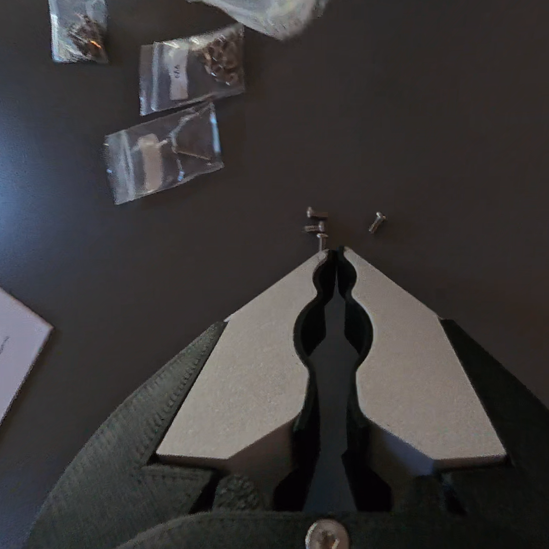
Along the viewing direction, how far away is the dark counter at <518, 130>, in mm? About 143 mm
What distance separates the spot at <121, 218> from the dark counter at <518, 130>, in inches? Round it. About 8 in
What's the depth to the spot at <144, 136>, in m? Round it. About 0.22 m
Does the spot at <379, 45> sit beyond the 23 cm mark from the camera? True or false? False
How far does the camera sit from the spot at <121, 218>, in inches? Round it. About 8 in
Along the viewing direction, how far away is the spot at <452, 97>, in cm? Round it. About 16 cm
